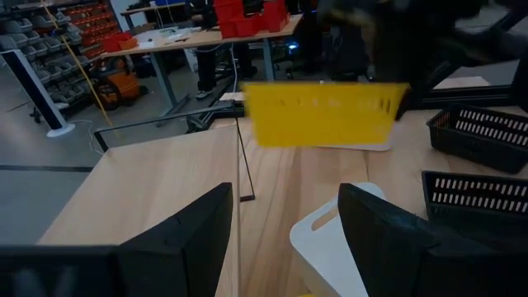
> lateral offset of the white basket near (331, 273) from the gripper fingers? [cm] Answer in JSON. Use signs: + is right.
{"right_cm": 5.2}
> In the camera on the hand, the white basket near (331, 273) is how much up or down from the gripper center line? [cm] Answer in JSON. Use signs: + is up.
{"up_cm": -14.1}
> On which side, left or right, of the fingers is the black basket near (475, 203)? Answer in JSON.
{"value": "right"}
> Give the along-axis distance from the fingertip plane to the black basket near (475, 203). [cm] Answer in JSON.
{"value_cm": 23.9}
> Up-down offset from the TCP line to the black basket near (475, 203), per the wrist camera? [cm] Answer in JSON. Positive means up.
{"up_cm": -14.6}
> Determine if the end effector, advanced 20 cm along its pointing direction, would still be short of the white basket near (331, 273). Answer in JSON.
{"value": false}
